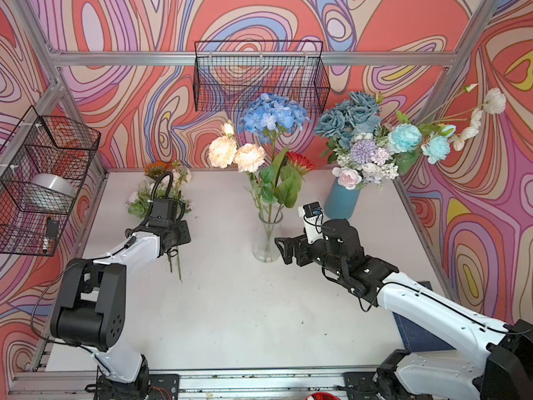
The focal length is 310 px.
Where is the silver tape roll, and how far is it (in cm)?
(54, 191), 70.6 cm
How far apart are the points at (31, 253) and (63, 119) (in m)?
0.366
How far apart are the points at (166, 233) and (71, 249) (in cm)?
52.7
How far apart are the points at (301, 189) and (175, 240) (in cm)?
36.3
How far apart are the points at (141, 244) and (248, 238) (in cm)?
47.0
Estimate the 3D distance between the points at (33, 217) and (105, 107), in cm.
46.9
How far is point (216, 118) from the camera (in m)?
1.116
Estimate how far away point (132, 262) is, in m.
0.567
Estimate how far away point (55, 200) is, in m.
0.732
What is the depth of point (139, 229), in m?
0.696
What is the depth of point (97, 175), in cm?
125.2
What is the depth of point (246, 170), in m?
0.726
